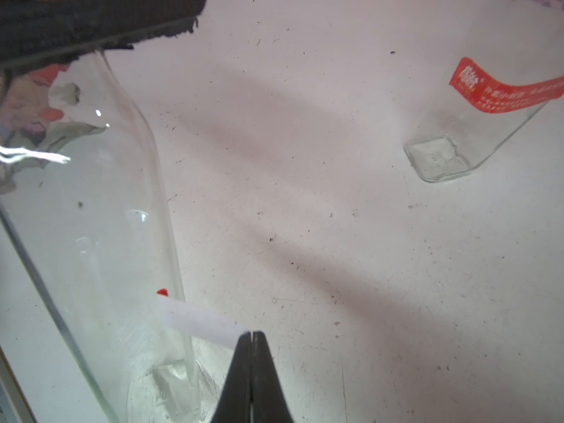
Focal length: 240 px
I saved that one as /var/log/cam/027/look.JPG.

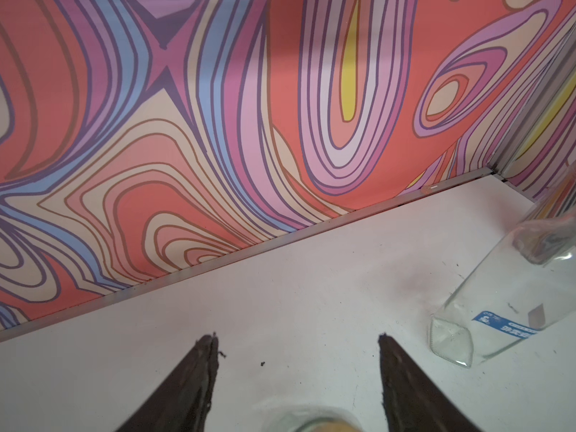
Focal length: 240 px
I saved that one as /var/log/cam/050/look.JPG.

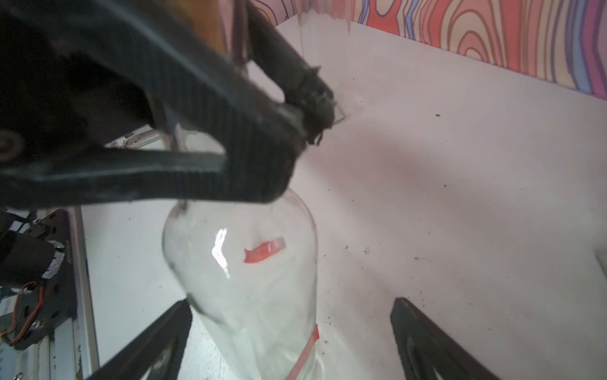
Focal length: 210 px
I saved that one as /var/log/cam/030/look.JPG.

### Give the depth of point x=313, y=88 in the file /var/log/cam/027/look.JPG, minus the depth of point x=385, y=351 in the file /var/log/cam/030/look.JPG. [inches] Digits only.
5.1

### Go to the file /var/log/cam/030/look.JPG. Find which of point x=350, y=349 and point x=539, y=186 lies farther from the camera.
point x=539, y=186

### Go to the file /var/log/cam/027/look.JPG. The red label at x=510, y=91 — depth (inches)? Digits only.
6.8

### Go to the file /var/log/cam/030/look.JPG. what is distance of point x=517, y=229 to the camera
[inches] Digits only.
9.4

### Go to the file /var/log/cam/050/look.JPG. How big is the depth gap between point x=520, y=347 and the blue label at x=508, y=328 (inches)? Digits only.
3.6

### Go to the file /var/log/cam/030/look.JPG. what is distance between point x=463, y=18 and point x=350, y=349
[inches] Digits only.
21.8

